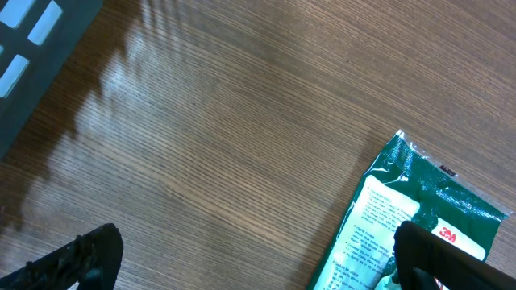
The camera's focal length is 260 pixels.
the packet left/right of gripper	Right.
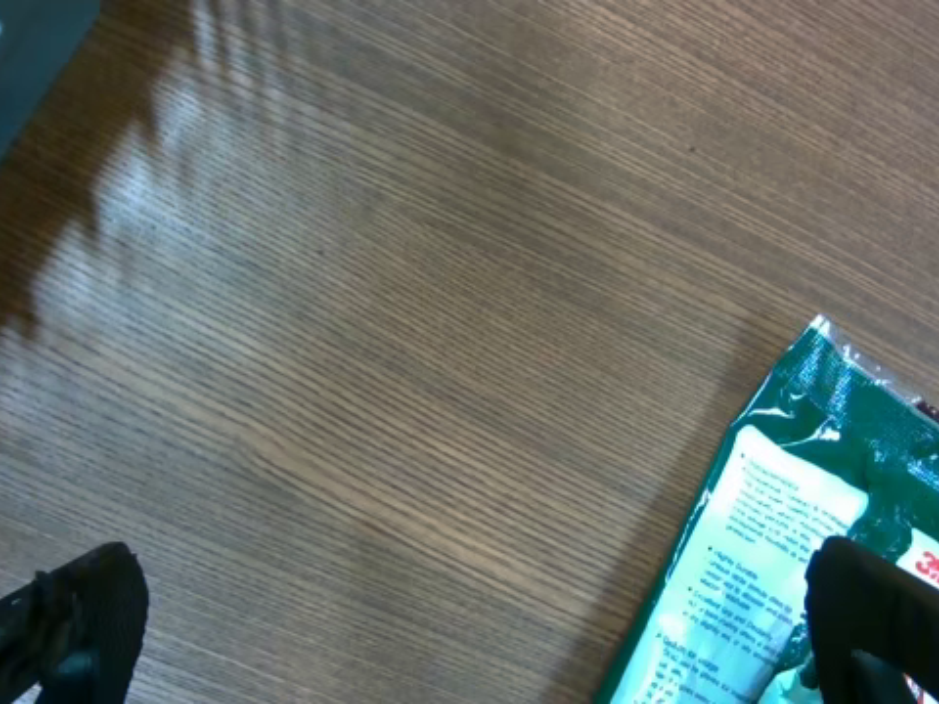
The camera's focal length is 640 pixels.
the packet left/right of gripper	Right.
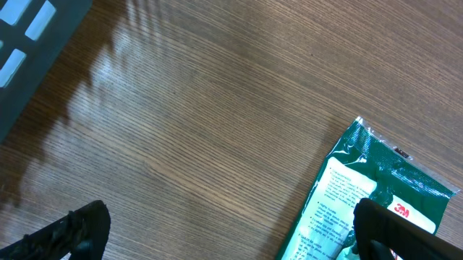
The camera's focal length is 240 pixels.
the packet left/right of gripper	Right.
